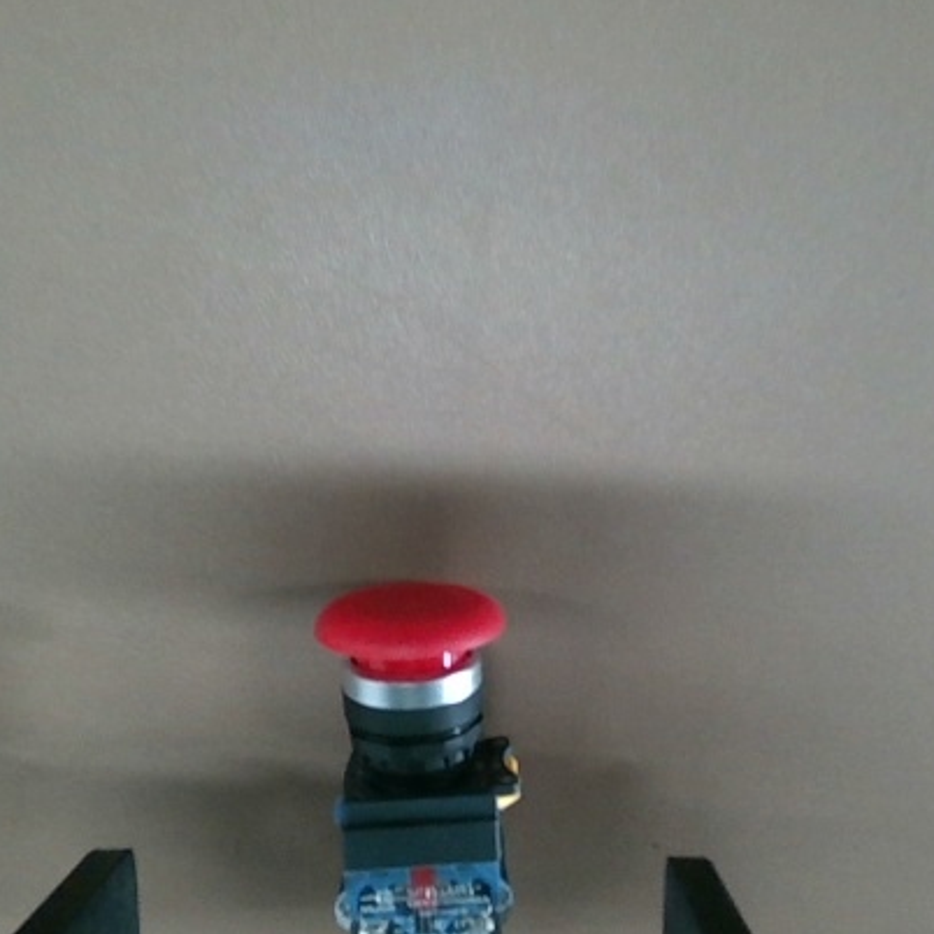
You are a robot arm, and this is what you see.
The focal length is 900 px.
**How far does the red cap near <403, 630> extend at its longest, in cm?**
3.7cm.

